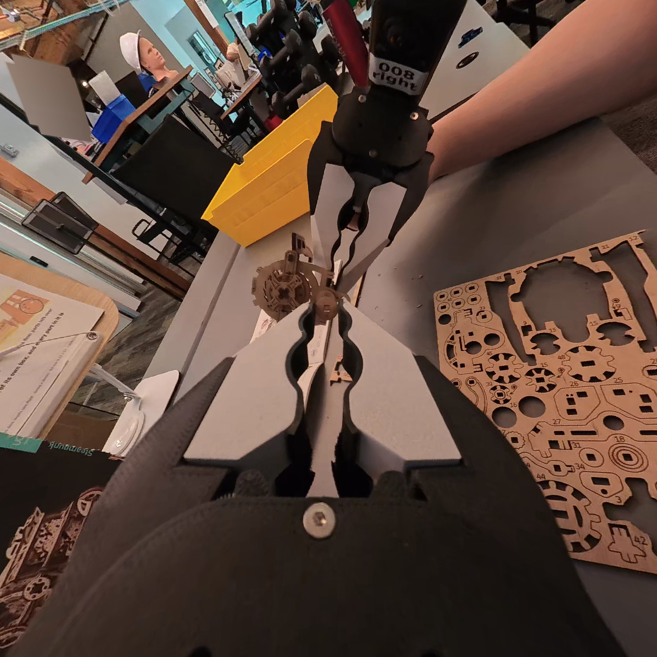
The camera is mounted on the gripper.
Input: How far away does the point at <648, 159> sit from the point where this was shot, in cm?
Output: It's about 90.5 cm away.
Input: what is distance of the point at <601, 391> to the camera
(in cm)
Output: Close to 15.4 cm.
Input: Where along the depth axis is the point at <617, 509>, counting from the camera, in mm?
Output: Maybe 132 mm.
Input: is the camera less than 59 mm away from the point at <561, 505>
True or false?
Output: False
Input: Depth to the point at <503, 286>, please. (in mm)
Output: Maybe 221 mm.
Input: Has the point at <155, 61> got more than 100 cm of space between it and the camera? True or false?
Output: True
